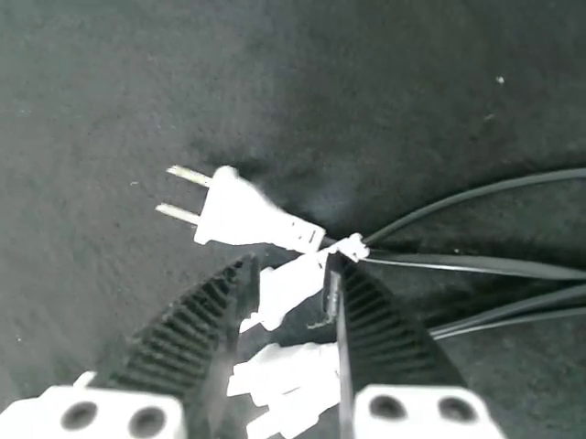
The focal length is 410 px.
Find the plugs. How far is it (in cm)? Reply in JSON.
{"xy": [243, 215], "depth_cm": 13.4}
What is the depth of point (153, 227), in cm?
15.9
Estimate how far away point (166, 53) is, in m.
0.13
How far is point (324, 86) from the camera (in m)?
0.12
